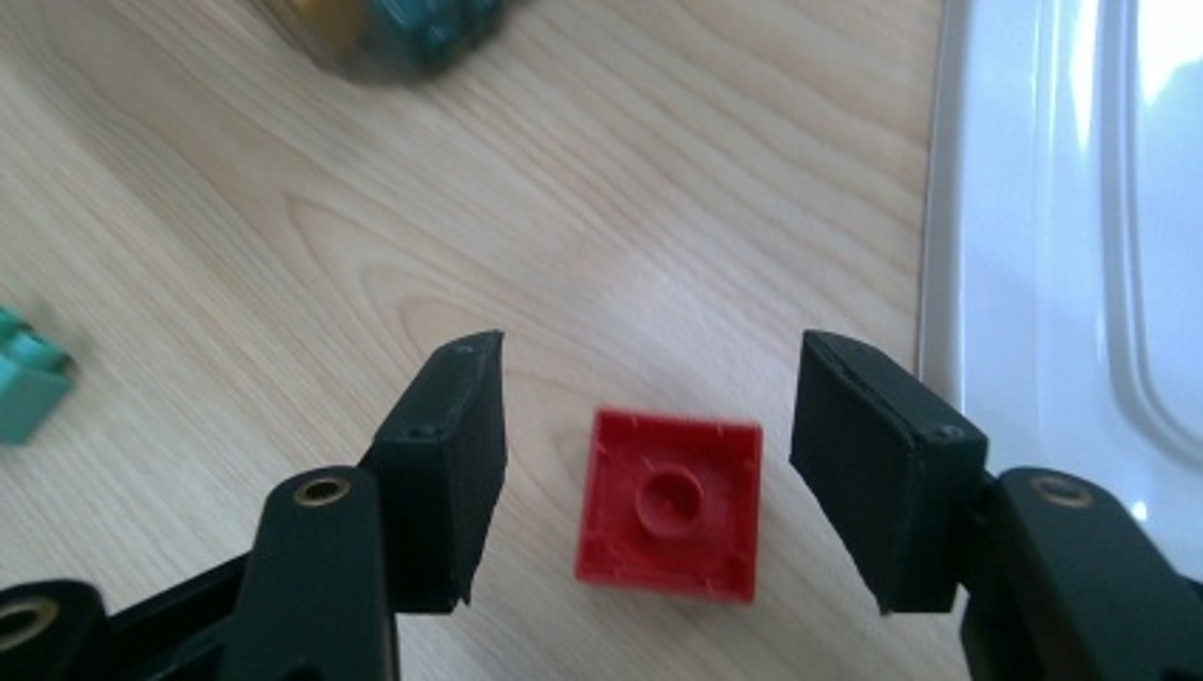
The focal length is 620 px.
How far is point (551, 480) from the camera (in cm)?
13.7
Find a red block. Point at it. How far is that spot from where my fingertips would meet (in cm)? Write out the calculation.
Where the fingertips would meet: pixel (648, 376), depth ~ 11.2 cm
Red block: pixel (671, 515), depth ~ 11.9 cm
Forward = object depth - fingertip depth = 11.9 - 11.2 = 0.7 cm
Right of the fingertips ~ 0.5 cm
Down from the fingertips ~ 2.7 cm
Straight-line distance = sqrt(forward**2 + right**2 + down**2) = sqrt(0.7**2 + 0.5**2 + 2.7**2) = 2.8 cm
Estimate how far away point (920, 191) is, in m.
0.151
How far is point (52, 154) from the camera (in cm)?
17.6
